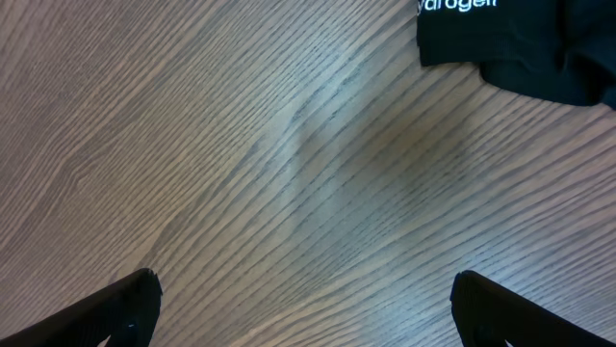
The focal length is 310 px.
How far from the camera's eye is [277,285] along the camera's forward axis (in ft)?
0.864

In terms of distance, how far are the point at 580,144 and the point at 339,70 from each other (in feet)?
0.531

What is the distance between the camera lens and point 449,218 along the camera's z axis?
0.223 meters

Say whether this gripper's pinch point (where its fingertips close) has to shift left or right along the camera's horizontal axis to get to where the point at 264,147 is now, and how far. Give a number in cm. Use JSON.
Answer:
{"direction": "left", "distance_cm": 3.1}

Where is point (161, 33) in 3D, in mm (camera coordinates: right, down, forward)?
(-108, -104, 233)

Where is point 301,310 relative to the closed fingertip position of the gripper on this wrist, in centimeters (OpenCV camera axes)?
(-0.3, 8.3, 17.0)

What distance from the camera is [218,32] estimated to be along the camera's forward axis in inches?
8.84

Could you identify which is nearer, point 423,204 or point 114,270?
point 423,204

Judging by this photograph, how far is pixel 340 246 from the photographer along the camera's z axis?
0.244m

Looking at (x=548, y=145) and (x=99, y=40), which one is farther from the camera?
(x=99, y=40)

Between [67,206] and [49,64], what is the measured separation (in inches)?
4.96

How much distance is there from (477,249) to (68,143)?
13.60 inches

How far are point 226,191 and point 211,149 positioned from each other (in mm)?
35

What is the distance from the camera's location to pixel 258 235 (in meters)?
0.256

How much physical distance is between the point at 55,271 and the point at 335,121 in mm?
316

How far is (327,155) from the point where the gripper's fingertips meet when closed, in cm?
14.4

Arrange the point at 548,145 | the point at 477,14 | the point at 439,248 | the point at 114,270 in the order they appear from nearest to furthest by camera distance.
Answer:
the point at 477,14
the point at 548,145
the point at 439,248
the point at 114,270

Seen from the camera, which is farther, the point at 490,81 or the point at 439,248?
the point at 439,248

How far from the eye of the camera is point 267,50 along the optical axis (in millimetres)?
221

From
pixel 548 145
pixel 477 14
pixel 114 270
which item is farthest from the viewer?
pixel 114 270

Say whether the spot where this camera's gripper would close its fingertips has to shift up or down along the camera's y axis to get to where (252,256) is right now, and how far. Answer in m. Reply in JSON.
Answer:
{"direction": "down", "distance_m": 0.036}

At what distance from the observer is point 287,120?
0.230m

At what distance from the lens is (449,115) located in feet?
0.682

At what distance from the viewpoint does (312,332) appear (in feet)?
0.876

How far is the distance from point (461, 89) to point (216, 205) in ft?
0.660

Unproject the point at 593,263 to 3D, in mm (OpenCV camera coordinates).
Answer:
(197, 62, 212)

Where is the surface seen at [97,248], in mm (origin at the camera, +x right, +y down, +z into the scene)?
(-196, 72, 292)
